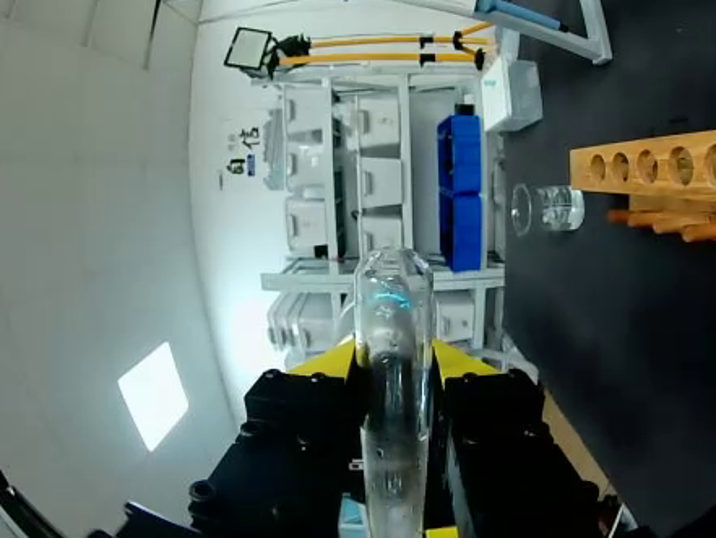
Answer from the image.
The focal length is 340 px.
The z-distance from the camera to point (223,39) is 7.0 feet.
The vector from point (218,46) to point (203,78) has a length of 1.0 feet.
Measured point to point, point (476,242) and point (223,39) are 8.0 feet apart.
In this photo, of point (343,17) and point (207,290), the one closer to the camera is point (343,17).
